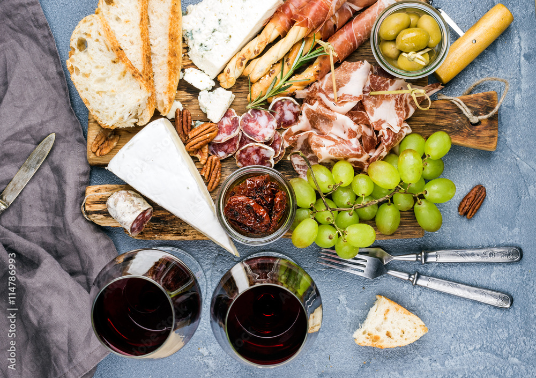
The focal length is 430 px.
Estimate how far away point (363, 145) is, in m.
0.43
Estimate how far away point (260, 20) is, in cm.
41.3
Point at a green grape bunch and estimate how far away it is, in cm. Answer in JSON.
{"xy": [372, 195], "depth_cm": 42.3}
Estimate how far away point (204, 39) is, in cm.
41.8
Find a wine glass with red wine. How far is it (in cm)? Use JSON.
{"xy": [266, 310], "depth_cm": 36.7}
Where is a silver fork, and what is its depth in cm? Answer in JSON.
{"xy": [418, 279], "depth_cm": 44.9}
